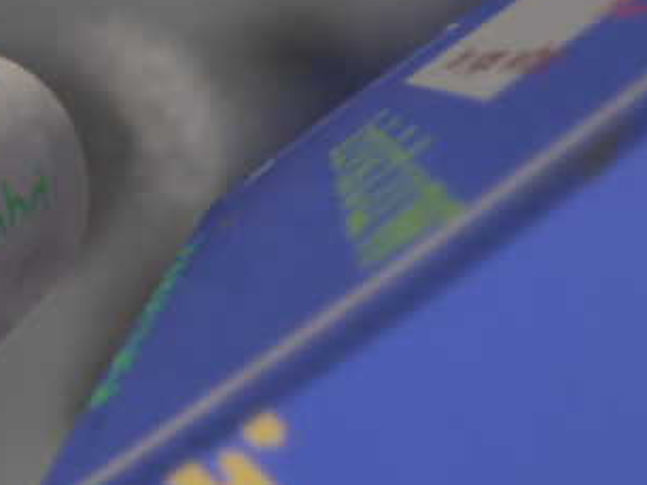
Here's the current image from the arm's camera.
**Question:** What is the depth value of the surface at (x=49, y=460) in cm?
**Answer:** ~12.9 centimeters.

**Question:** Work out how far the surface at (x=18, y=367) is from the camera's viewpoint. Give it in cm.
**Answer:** ~12.4 centimeters.

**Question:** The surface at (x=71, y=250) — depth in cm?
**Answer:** ~11.3 centimeters.

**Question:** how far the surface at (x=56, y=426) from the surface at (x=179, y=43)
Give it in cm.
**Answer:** ~7.6 centimeters.

